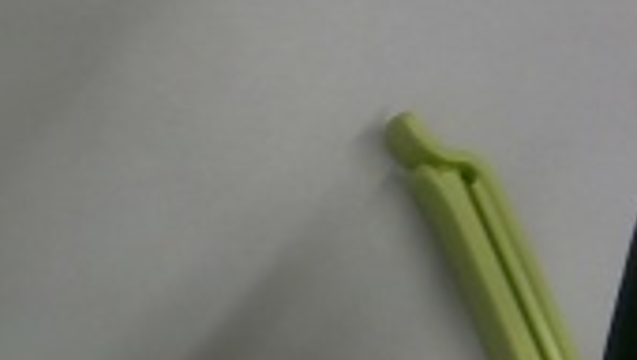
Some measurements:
Q1. What is the distance between the camera and the clip at [488, 290]? Give it in centimetres.
A1. Close to 15.5 centimetres.

Q2. As seen in the photo, which lies farther from the camera: the surface at [43, 346] or the surface at [612, 219]?
A2. The surface at [612, 219], it's more distant.

Q3. Of the surface at [623, 151] and the surface at [162, 275], which one is farther from the camera?
A3. The surface at [623, 151] is further away.

Q4. Is the surface at [414, 84] at less than 7 centimetres from the camera? Answer yes or no.
A4. no

